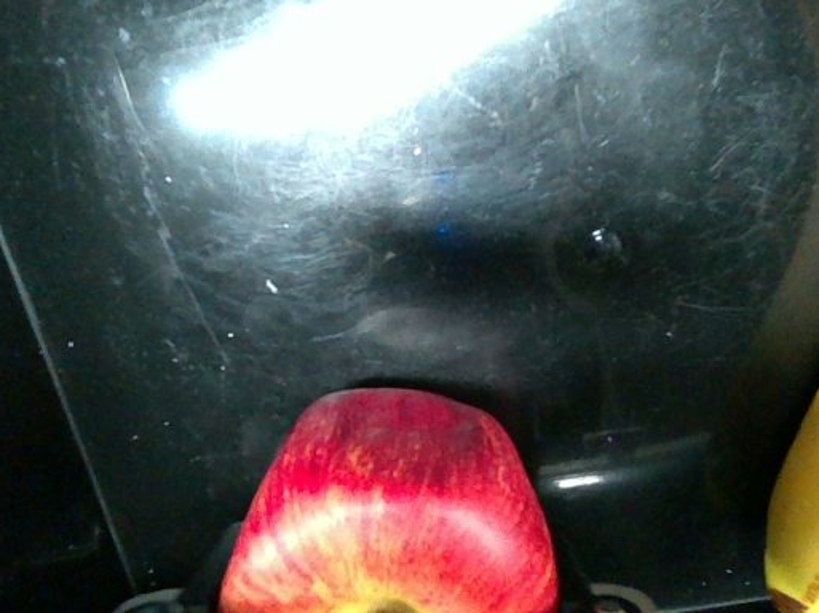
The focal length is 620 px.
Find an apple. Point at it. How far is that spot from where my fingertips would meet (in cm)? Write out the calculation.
Where the fingertips would meet: pixel (397, 547), depth ≈ 16.4 cm
Apple: pixel (393, 561), depth ≈ 10.7 cm
Forward = object depth − fingertip depth = 10.7 − 16.4 = -5.7 cm
Right of the fingertips ≈ 0.3 cm
Down from the fingertips ≈ -1.9 cm
Total distance = √(forward² + right² + down²) = √((-5.7)² + 0.3² + (-1.9)²) = 6.0 cm
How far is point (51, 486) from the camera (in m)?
0.174
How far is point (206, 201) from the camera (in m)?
0.154
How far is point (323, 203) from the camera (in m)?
0.153
